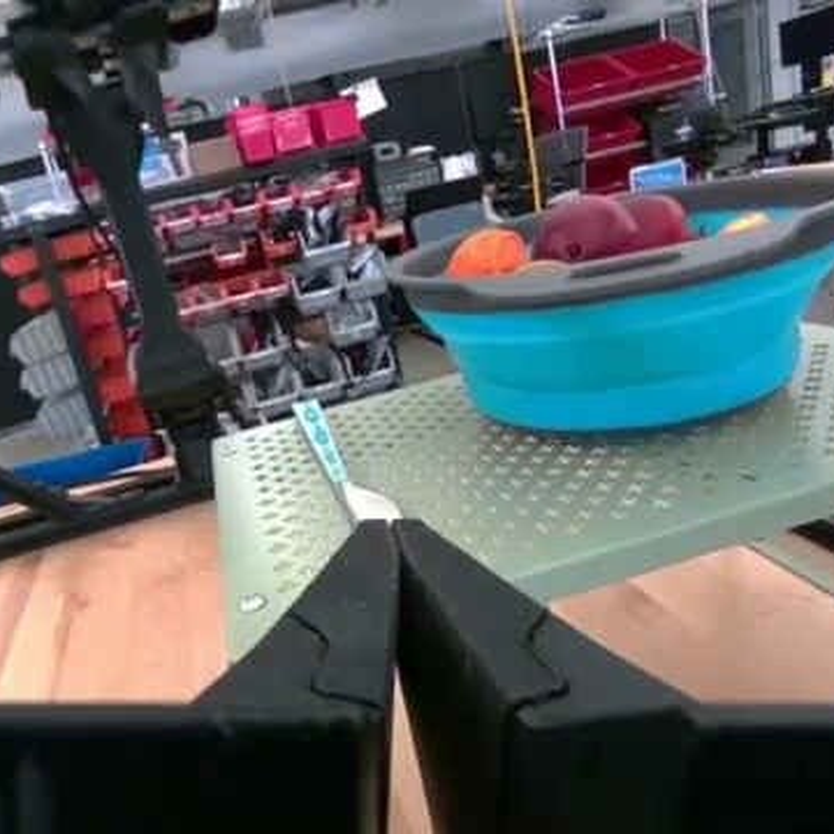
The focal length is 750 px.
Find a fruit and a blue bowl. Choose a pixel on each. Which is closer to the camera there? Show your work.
Fruit: pixel (584, 232), depth ≈ 32.5 cm
Blue bowl: pixel (642, 339), depth ≈ 26.0 cm
Compare the depths: 26.0 < 32.5
Answer: blue bowl
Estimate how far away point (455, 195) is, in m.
2.393
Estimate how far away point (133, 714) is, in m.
0.035
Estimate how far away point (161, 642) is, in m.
0.535
